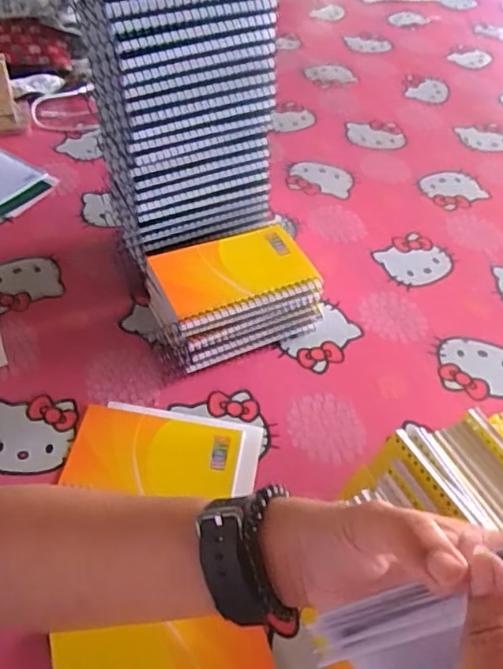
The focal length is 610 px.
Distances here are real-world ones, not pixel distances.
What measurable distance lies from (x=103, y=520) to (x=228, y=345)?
22.8 cm

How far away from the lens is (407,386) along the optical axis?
0.542 m

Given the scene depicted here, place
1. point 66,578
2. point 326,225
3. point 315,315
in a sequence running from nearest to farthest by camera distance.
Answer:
point 66,578
point 315,315
point 326,225

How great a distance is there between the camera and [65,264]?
61.2 cm

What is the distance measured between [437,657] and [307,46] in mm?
1017

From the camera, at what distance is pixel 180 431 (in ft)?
1.613

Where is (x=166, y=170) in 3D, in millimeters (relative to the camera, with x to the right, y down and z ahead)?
(-72, -140, 512)

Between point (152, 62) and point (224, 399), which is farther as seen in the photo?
point (224, 399)

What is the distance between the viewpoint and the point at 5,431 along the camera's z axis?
476 mm

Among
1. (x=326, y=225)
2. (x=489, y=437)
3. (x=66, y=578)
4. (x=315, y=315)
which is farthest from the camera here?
(x=326, y=225)

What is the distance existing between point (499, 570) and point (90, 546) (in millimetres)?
207

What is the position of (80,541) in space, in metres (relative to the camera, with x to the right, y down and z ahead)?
(-0.092, 0.112, 0.321)

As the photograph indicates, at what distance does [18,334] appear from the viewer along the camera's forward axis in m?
0.548

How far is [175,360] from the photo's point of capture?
0.500m

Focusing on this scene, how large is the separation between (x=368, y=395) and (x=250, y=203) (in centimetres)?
21.2

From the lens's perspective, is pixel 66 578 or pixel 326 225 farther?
pixel 326 225

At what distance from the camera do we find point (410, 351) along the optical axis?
1.869 ft

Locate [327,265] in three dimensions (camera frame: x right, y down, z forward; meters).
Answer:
(0.079, -0.072, 0.635)

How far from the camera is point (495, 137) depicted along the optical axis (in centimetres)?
84.1

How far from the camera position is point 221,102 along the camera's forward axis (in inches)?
19.45

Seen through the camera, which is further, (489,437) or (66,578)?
(489,437)

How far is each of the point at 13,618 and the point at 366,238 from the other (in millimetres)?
508

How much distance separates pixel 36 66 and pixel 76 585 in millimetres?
766
